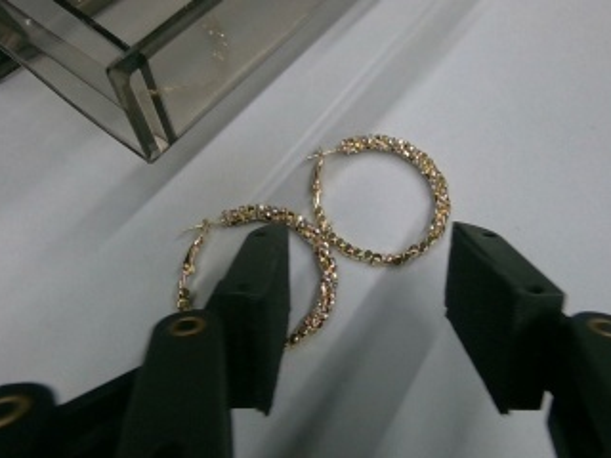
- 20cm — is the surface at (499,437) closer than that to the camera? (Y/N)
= Y
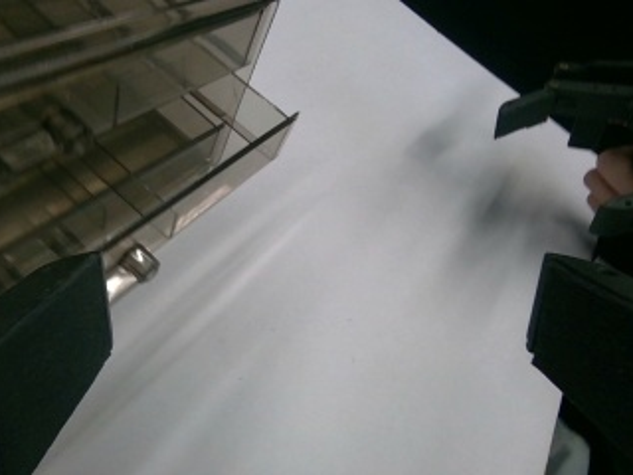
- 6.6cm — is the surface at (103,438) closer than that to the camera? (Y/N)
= N
